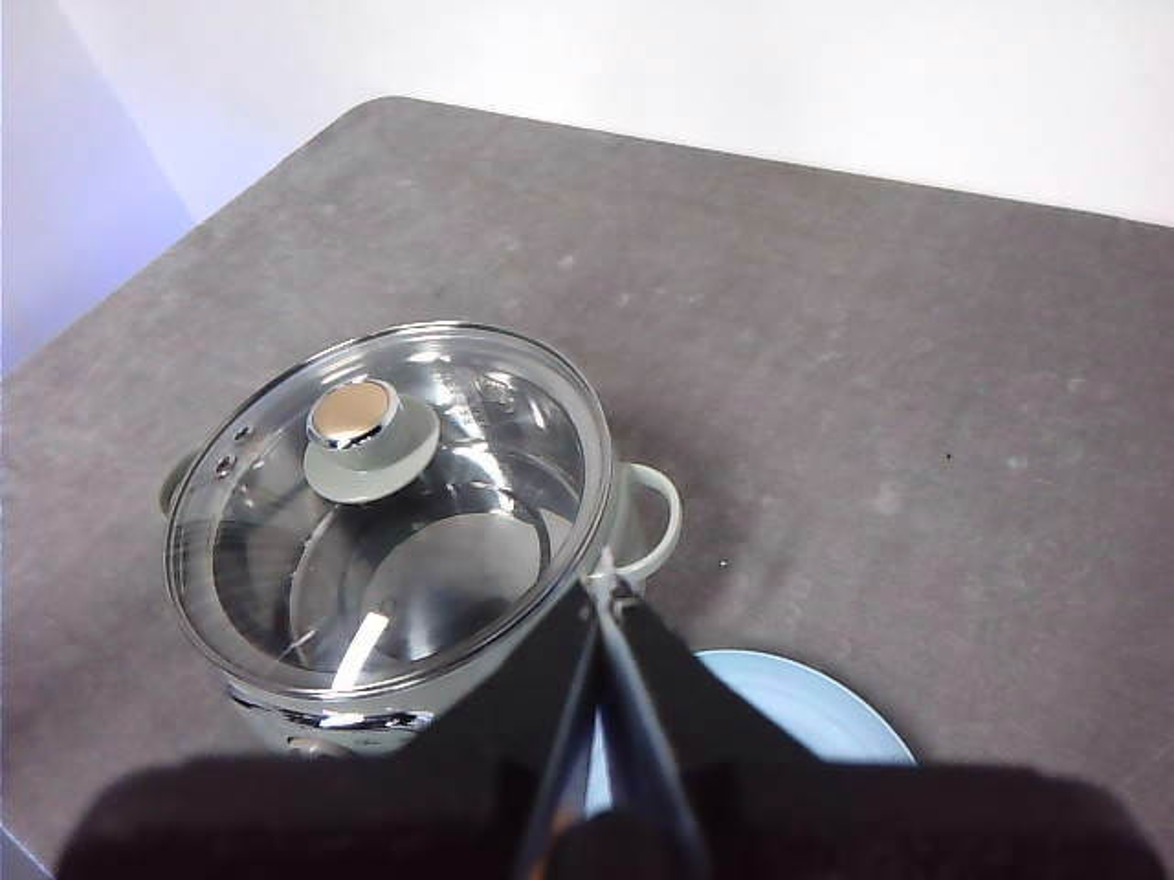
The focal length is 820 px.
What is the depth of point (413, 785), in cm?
5.5
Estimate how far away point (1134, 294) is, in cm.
61.1
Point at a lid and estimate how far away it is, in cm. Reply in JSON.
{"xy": [413, 594], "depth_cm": 52.6}
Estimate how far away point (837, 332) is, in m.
0.638
